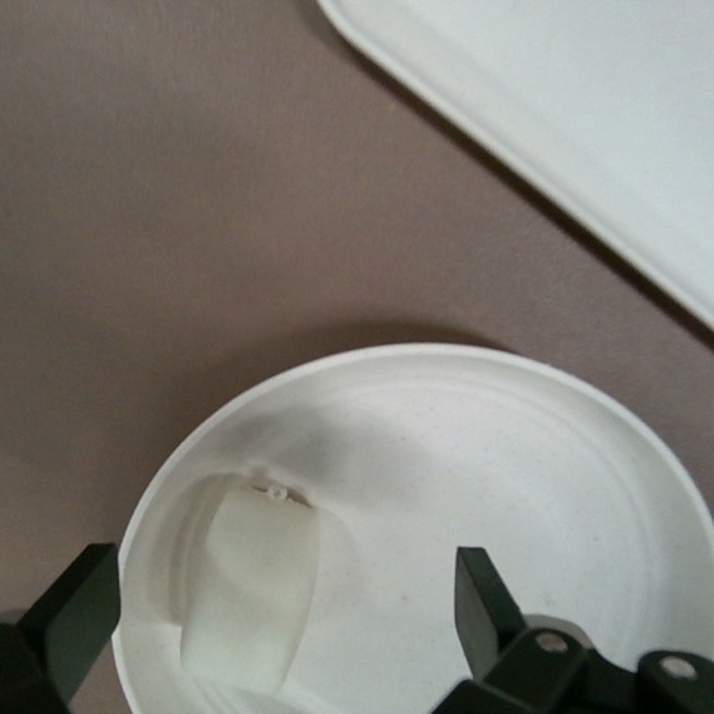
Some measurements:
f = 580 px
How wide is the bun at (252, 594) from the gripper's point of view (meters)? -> 0.036
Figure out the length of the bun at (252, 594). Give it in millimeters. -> 57
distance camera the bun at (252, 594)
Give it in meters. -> 0.173
